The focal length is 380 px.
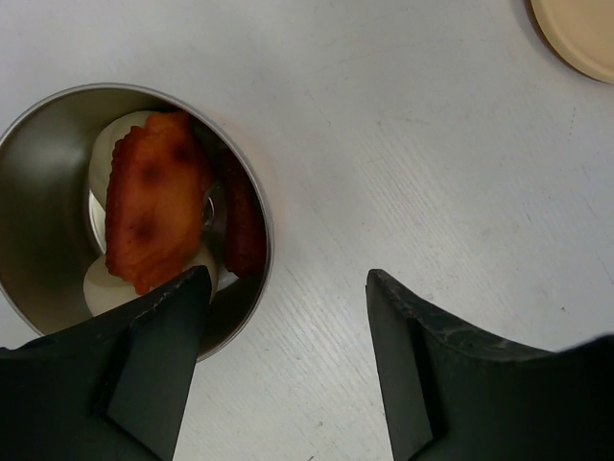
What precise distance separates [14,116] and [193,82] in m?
0.101

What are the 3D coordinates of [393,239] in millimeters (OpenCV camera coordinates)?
(51, 3, 205)

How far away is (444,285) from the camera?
0.210m

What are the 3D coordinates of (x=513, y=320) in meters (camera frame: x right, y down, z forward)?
(0.122, 0.049, 0.212)

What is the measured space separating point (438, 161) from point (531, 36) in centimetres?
7.2

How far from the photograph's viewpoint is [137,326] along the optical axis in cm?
8.7

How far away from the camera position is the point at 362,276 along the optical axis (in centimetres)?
21.1

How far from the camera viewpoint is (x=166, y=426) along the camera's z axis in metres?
0.105

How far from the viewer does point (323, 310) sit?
0.217 meters

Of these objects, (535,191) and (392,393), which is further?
(535,191)

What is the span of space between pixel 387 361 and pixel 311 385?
13.0 centimetres

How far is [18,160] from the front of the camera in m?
0.150

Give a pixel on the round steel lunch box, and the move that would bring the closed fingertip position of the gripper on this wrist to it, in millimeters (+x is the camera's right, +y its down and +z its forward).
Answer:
(43,182), offset (-109, -40, 16)

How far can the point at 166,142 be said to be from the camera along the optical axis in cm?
15.6

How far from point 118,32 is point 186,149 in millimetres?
84

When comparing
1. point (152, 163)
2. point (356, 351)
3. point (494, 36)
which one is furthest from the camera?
point (356, 351)

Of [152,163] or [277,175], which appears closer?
[152,163]

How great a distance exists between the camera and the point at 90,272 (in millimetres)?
172
